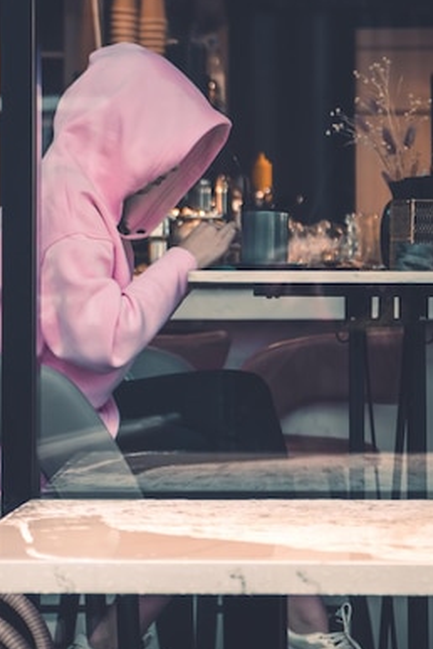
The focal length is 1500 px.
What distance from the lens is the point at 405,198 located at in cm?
407

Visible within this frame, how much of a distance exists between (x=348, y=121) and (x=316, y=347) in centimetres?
112

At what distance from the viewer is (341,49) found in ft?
20.1

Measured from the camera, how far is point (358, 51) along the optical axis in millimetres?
5974

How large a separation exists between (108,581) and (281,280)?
2288 millimetres

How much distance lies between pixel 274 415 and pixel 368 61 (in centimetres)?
210

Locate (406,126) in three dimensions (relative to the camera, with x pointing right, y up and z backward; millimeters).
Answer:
(581, 603, -4556)

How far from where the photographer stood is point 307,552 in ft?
6.01

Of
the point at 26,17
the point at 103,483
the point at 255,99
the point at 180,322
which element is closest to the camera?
the point at 26,17

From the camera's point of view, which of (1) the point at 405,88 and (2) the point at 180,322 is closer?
(2) the point at 180,322

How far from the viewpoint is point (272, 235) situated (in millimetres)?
4125

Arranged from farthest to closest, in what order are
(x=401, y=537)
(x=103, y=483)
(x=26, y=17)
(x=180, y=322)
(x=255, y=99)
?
(x=255, y=99) → (x=180, y=322) → (x=103, y=483) → (x=26, y=17) → (x=401, y=537)

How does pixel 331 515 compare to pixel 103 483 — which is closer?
pixel 331 515

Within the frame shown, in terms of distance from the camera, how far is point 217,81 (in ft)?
13.7

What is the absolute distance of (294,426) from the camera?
393 centimetres

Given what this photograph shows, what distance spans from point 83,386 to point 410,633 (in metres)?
0.90

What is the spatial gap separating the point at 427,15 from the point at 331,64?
907 millimetres

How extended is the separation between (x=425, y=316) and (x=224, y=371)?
55 cm

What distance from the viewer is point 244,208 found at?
4.03 m

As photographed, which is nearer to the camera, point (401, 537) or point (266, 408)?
point (401, 537)

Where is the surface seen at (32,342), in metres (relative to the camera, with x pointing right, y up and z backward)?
(-0.32, -0.03, -2.64)

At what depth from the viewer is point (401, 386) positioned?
393cm

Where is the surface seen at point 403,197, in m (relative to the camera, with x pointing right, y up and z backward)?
(0.51, 0.35, -4.08)
